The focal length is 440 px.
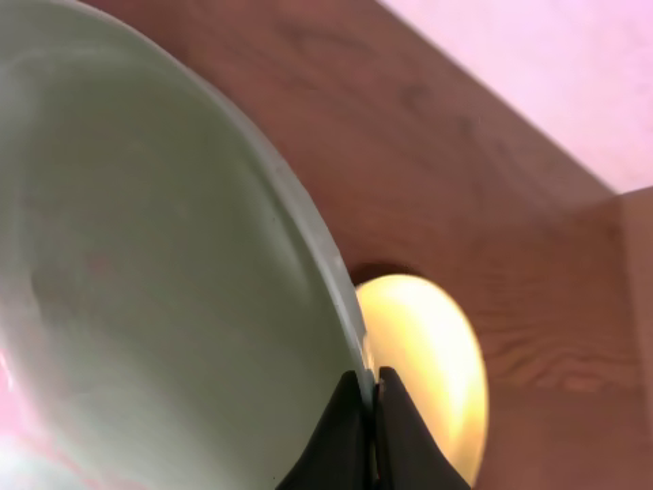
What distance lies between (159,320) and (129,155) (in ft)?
0.159

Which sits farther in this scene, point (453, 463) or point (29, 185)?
point (453, 463)

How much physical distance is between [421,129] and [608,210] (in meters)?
0.479

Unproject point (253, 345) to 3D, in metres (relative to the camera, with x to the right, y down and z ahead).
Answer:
(-0.019, 0.027, 0.121)

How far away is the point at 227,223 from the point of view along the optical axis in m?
0.116

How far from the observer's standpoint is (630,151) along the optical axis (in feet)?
2.082

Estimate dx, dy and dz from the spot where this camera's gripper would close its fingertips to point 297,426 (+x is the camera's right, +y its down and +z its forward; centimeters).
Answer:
(-1.4, 1.5, 2.5)

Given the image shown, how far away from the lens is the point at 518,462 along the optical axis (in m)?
0.421

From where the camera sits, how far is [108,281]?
141 mm

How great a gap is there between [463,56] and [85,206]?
47.5 centimetres

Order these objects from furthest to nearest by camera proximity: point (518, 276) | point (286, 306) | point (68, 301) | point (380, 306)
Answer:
point (518, 276)
point (380, 306)
point (68, 301)
point (286, 306)

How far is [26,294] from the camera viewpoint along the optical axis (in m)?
0.156

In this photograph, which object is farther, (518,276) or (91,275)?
(518,276)

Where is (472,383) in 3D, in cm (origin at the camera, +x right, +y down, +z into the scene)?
(12.5, 11.8, 36.9)

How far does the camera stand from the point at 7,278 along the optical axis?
0.156m

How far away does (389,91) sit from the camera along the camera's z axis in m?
0.424

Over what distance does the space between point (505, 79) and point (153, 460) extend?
54.4 cm

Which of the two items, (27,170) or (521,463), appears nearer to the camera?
(27,170)

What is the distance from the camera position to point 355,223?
0.360 metres

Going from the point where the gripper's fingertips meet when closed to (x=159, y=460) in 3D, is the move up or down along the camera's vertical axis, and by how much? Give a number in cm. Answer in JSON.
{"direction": "down", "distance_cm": 3.5}

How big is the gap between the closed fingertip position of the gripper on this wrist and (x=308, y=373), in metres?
0.023

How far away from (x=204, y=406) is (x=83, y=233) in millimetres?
65

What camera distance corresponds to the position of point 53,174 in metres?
0.139

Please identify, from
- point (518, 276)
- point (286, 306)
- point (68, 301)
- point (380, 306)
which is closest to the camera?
point (286, 306)

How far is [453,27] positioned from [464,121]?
0.329 ft

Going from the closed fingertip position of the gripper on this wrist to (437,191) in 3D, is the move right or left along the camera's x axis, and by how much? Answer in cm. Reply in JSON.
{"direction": "right", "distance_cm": 10.5}

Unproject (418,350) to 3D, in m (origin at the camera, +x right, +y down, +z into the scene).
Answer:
(0.076, 0.087, 0.359)
